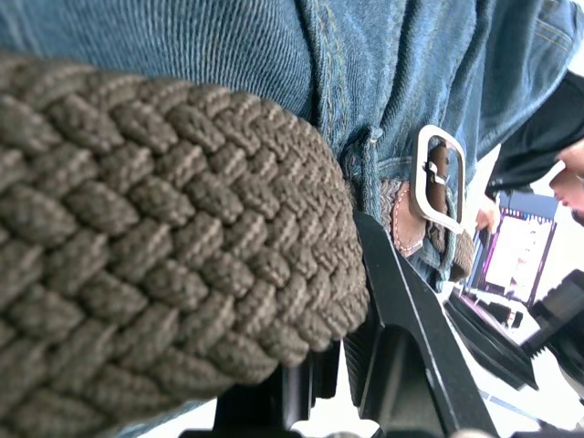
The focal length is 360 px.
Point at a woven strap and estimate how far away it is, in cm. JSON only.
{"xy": [108, 186], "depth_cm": 4.5}
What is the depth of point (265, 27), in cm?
7.4
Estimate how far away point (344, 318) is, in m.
0.06
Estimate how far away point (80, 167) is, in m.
0.04
